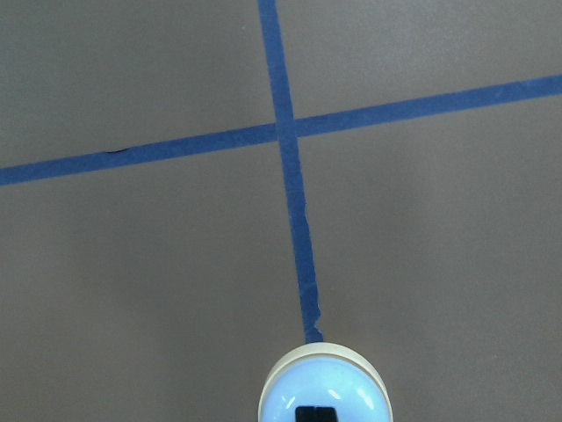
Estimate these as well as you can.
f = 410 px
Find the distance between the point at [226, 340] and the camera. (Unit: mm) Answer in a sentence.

The range from the camera to the point at [226, 340] is 219 mm.

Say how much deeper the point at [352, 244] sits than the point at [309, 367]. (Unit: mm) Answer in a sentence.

The additional distance from the camera to the point at [352, 244], beyond the point at [309, 367], is 29 mm.

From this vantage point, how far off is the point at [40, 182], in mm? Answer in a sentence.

Relative to the camera, the point at [40, 182] sits at a depth of 234 mm.

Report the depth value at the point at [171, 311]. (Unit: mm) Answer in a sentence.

Seen from the camera, the point at [171, 311] lies at a depth of 223 mm.

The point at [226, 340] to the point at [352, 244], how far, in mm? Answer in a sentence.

The real-world distance between the point at [226, 340] and the point at [352, 244] is approximately 85 mm.

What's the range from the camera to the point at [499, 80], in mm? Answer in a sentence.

The estimated depth of the point at [499, 80] from the camera is 208 mm.

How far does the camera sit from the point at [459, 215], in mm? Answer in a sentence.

From the lens, the point at [459, 215] is about 209 mm away.

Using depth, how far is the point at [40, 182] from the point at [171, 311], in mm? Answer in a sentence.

In the real scene, the point at [40, 182] and the point at [171, 311] are separated by 107 mm, point to point.

